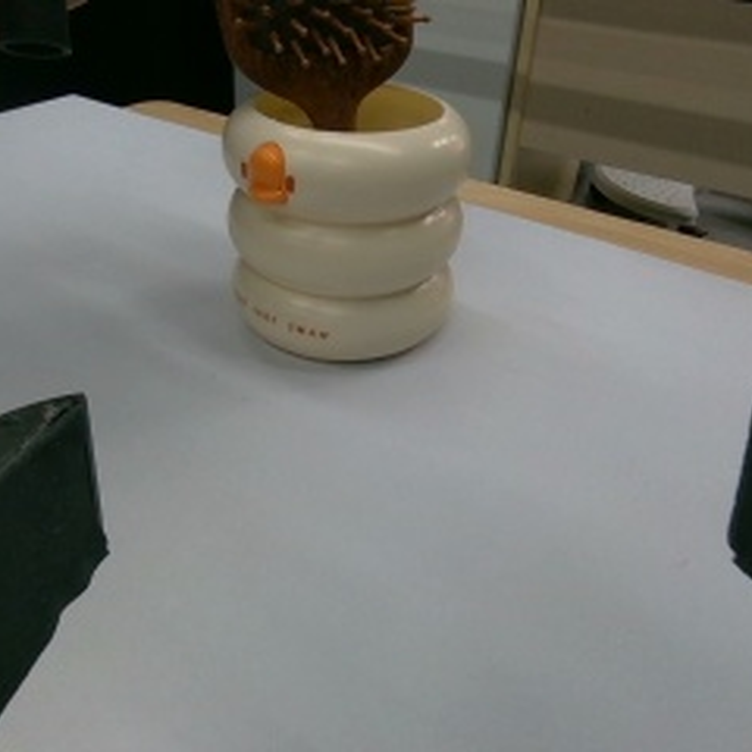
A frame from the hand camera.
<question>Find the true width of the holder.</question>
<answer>9.7 centimetres</answer>
